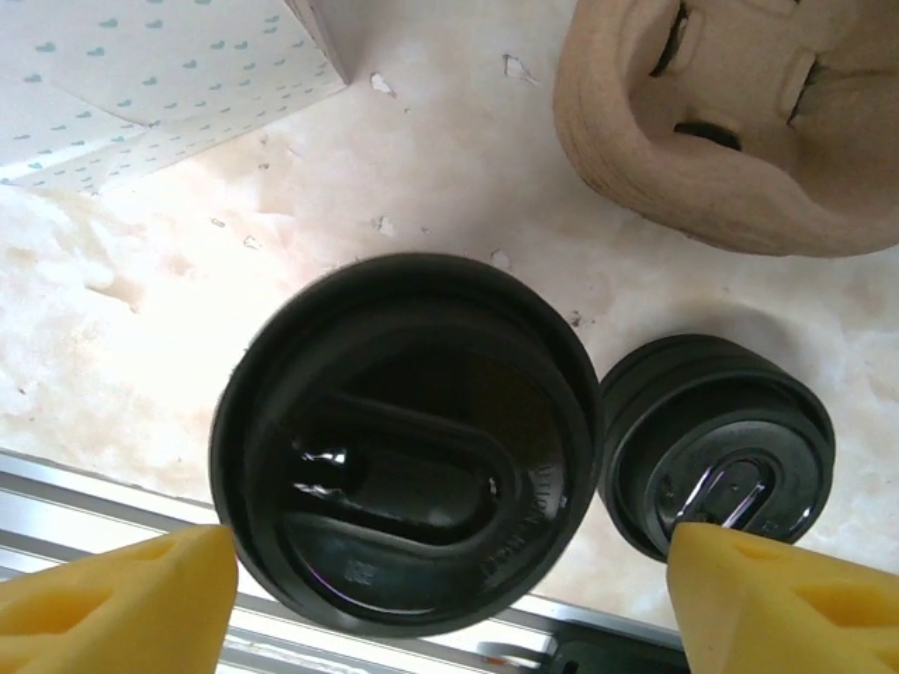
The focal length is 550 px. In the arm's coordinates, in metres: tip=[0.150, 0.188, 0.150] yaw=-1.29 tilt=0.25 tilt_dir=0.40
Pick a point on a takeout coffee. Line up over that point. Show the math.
Takeout coffee: at (408, 443)
Spot straight below the gripper: (455, 487)
Gap right in the picture: about -0.010 m
Gap up in the picture: about 0.011 m
Picture right, in the arm's axes = (cos(yaw), sin(yaw)) = (cos(-1.29), sin(-1.29)) = (0.277, -0.961)
Picture up, in the arm's axes = (-sin(yaw), cos(yaw)) = (0.961, 0.277)
Move = gap right * picture right + gap up * picture up = -0.010 * (0.277, -0.961) + 0.011 * (0.961, 0.277) = (0.008, 0.013) m
Goal = tip + move = (0.150, 0.188) + (0.008, 0.013) = (0.158, 0.201) m
Distance to move = sqrt(0.008^2 + 0.013^2) = 0.015 m
Lined up to begin with (within 0.02 m)? 0.015 < 0.02, so yes
